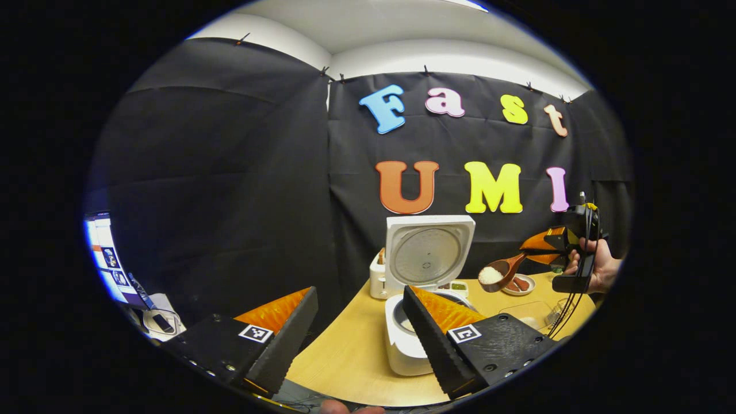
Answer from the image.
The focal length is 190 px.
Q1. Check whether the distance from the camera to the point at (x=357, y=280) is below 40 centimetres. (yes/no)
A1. no

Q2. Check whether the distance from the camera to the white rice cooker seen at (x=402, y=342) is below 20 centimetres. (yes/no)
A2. no

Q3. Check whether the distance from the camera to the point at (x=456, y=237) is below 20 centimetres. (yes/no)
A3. no

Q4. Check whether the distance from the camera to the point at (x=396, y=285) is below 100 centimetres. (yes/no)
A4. yes

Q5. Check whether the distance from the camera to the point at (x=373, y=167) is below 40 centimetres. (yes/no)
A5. no

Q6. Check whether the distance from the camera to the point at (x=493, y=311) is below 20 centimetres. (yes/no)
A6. no

